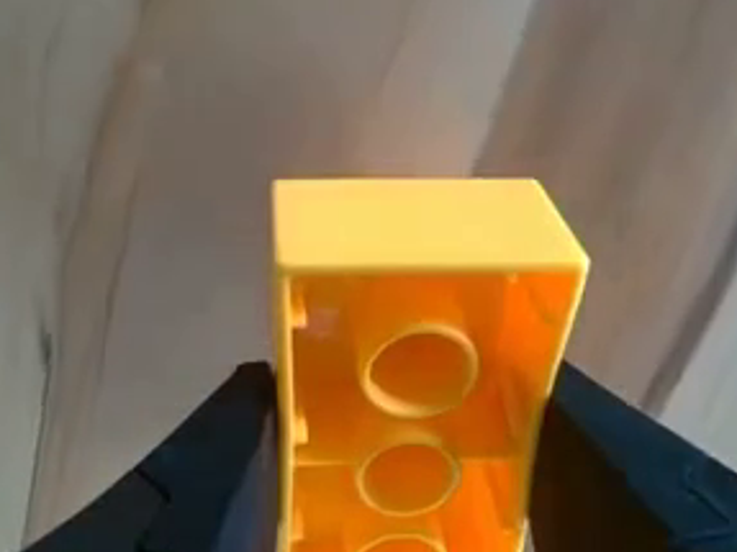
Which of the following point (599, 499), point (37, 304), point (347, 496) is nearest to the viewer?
point (599, 499)

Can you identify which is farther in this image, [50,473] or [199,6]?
[50,473]

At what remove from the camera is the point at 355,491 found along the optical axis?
100mm

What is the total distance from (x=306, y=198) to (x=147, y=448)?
0.06m

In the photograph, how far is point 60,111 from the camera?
11.0 cm

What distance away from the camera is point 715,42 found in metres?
0.11

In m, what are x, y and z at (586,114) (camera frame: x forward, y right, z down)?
(0.117, 0.030, -0.022)

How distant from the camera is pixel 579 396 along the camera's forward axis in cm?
9.2

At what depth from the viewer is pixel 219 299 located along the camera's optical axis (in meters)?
0.12

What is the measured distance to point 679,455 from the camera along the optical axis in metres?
0.08

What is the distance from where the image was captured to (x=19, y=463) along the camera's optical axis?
0.446 feet

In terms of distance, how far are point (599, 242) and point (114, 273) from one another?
2.84 inches

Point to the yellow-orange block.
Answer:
(419, 394)

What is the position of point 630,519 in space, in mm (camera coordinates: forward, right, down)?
(69, 21, 20)

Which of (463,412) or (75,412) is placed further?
(75,412)

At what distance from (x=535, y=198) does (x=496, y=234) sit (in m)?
0.01

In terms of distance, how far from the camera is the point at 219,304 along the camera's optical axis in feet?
0.41

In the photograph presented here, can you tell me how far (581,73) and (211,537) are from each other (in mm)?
81
